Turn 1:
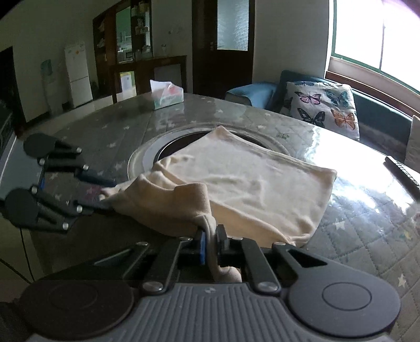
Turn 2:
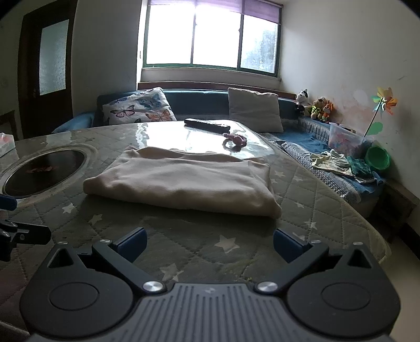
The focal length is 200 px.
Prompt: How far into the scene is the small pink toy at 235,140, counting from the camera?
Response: Around 487 millimetres

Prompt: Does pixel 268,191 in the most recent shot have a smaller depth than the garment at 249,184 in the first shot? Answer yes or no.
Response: Yes

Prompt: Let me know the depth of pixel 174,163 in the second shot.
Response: Around 325 millimetres

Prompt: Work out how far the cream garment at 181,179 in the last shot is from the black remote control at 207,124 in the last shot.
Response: Around 389 millimetres

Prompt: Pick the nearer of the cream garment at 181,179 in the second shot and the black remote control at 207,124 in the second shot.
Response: The cream garment

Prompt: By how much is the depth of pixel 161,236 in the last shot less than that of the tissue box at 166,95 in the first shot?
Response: 395 millimetres

